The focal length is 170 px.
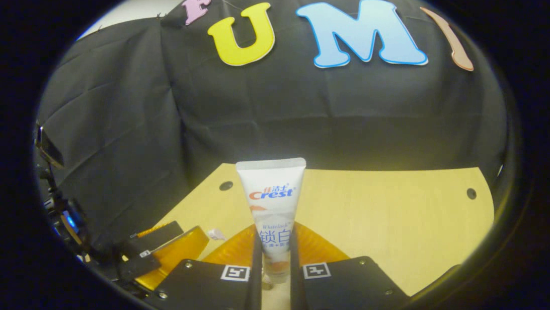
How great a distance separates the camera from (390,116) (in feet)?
1.245

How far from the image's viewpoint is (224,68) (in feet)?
1.884

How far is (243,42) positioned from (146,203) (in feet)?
3.648

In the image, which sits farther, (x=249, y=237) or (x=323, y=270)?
(x=249, y=237)

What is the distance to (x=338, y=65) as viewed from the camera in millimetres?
390

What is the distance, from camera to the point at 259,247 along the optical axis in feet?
0.338

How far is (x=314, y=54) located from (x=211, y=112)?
53.2 cm

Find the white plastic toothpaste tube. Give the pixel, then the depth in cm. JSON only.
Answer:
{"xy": [271, 210], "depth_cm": 10.6}

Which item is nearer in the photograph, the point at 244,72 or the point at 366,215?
the point at 366,215

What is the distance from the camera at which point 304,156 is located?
607 millimetres

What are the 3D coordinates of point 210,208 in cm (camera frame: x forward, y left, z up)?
(45.6, 20.3, -19.1)

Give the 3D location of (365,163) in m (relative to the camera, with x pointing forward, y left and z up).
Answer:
(0.494, -0.310, -0.034)

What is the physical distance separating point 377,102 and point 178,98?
0.898m

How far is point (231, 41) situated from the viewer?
1.602 feet

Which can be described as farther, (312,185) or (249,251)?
(312,185)

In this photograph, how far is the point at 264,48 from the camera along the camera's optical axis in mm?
464

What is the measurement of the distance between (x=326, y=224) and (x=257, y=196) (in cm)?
30.8

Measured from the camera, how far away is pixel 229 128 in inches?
27.68
